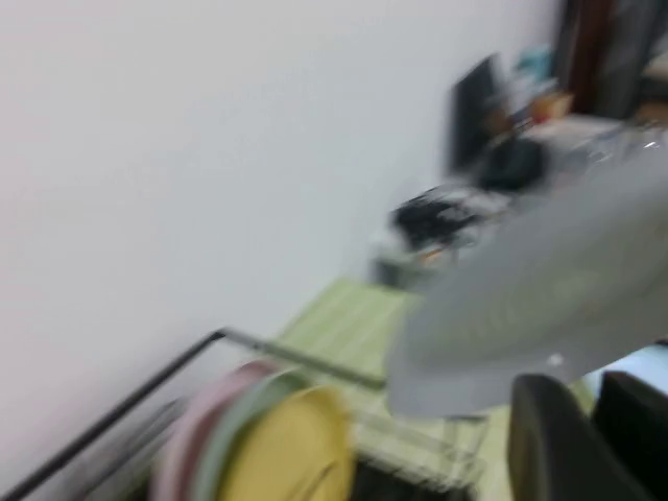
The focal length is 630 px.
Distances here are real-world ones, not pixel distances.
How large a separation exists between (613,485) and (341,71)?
32.83 inches

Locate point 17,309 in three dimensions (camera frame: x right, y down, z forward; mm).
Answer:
(-235, 38, 478)

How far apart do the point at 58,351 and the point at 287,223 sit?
1.234 ft

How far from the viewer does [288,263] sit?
87.7 cm

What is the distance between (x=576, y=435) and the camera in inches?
3.40

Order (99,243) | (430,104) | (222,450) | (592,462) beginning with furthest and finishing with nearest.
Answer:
(430,104), (99,243), (222,450), (592,462)

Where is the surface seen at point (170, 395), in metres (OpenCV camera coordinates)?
(-0.173, 0.148, 0.688)

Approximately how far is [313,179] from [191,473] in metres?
0.49

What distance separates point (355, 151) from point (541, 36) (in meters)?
1.09

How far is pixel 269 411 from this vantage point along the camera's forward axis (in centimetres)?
48.7

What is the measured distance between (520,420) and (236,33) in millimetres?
610

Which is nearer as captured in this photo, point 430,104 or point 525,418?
point 525,418

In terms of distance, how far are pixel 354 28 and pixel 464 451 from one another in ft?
1.85

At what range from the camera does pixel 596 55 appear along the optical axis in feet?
6.93

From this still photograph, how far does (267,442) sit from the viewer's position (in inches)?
19.11

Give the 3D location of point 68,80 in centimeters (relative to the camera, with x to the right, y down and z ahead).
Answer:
(-19.8, -13.5, 48.2)

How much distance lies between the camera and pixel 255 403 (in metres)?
0.47

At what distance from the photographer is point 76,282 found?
530 mm

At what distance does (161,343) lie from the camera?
0.66 metres

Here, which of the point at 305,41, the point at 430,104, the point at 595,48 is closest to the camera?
the point at 305,41

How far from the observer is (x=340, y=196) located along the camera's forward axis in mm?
962

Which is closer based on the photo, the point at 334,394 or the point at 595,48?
the point at 334,394

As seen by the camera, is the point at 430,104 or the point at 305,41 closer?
the point at 305,41
